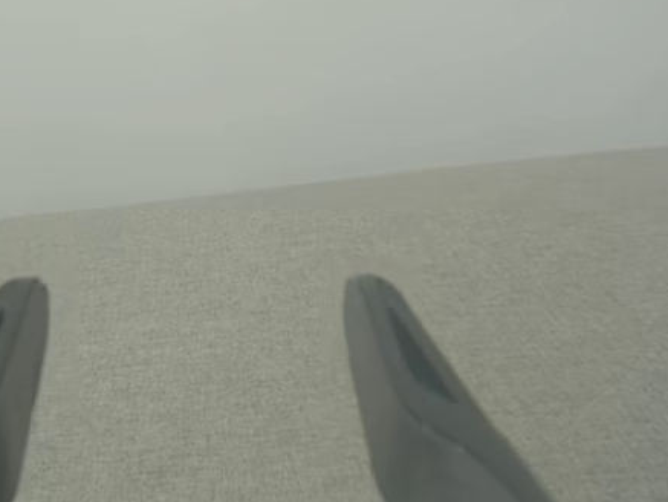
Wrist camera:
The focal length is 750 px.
[request] What's the distance to the point at <139, 481> from the camera position?
[reply] Roughly 273 mm.
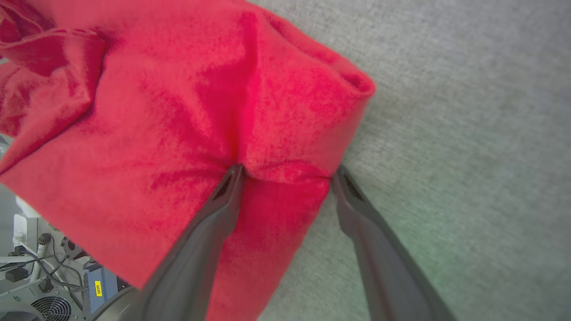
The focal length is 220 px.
[request] What's the distance to the point at <240, 275> from the camera position?
[reply] Roughly 103 mm.
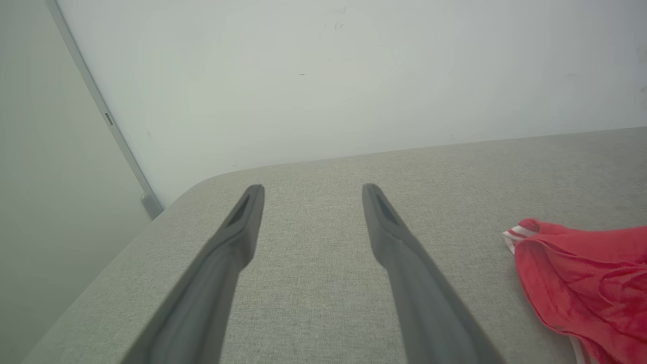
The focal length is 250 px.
[request] What's the distance to the point at <410, 264> from the camera position?
[reply] Roughly 68 mm.
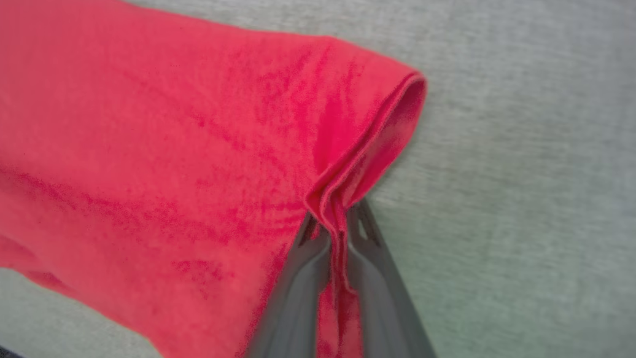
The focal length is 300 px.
[request] What's the distance to the point at <276, 5> from the camera position?
[reply] Roughly 109 mm.
